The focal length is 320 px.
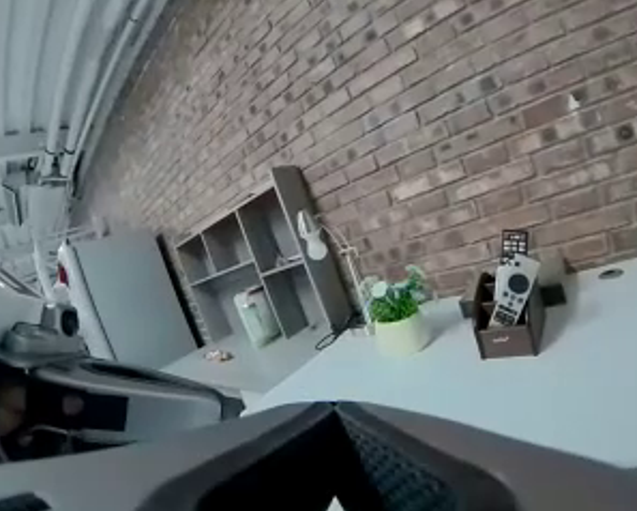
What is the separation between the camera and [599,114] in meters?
0.559

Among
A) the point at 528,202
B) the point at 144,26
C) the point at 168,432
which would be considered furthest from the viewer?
the point at 144,26

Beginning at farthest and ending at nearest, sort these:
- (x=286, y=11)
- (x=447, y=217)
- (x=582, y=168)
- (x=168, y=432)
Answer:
(x=286, y=11)
(x=447, y=217)
(x=582, y=168)
(x=168, y=432)

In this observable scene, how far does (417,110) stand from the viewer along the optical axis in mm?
838

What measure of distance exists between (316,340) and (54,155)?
2862 mm

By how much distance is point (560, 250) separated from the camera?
70.1cm

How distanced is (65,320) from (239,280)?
1412 millimetres

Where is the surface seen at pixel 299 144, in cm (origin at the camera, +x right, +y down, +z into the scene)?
(-7.1, -39.8, 113.4)

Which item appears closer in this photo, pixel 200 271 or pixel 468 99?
pixel 468 99

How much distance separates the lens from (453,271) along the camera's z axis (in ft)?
2.971

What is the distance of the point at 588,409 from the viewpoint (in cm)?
30.7

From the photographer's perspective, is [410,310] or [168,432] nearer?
[168,432]

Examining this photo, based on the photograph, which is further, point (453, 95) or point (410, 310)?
point (453, 95)

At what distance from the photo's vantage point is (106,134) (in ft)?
7.803

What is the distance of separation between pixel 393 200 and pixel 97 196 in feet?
10.319

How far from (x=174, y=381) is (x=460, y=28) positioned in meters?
0.951

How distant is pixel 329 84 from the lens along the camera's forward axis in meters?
0.987

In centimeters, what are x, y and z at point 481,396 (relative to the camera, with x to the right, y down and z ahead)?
(24.6, 21.6, 44.2)

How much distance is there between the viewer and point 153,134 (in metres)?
1.814

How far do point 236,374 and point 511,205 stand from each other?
1.004 m

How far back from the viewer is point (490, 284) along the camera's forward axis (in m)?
0.584

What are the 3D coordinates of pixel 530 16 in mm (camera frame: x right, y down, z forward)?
(504, -574, 579)

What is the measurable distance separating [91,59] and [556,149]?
2344mm
